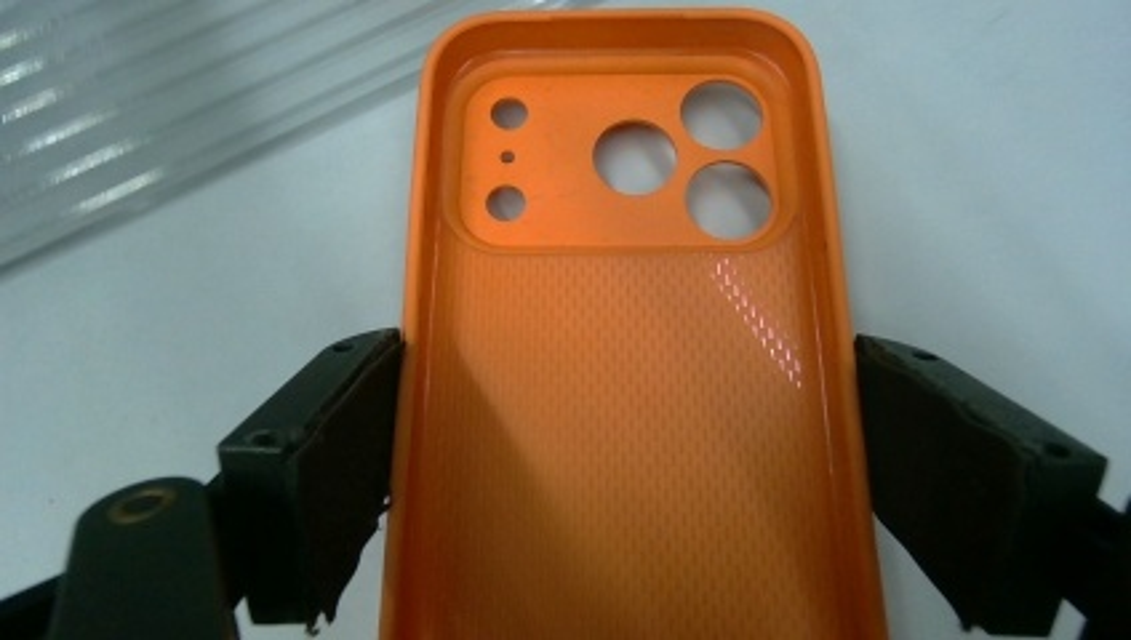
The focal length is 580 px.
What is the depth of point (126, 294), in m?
0.12
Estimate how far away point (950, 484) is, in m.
0.07
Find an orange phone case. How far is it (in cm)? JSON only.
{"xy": [630, 489], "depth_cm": 8.5}
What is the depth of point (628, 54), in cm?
10.2
